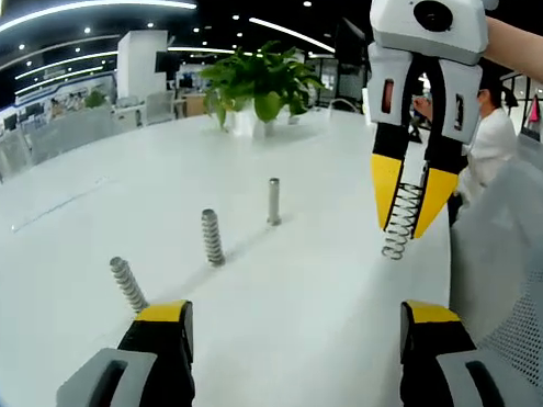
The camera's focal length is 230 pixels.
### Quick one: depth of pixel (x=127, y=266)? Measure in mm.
That's 142 millimetres.

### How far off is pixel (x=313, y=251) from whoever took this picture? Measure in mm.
It's roughly 245 millimetres from the lens.

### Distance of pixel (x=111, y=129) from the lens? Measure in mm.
Roughly 849 millimetres.

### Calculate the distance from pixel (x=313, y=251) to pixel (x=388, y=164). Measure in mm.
Just about 140 millimetres.

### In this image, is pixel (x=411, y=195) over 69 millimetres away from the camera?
yes

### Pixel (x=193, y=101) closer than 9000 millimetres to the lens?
yes

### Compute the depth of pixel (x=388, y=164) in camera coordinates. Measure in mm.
Looks like 132 millimetres.

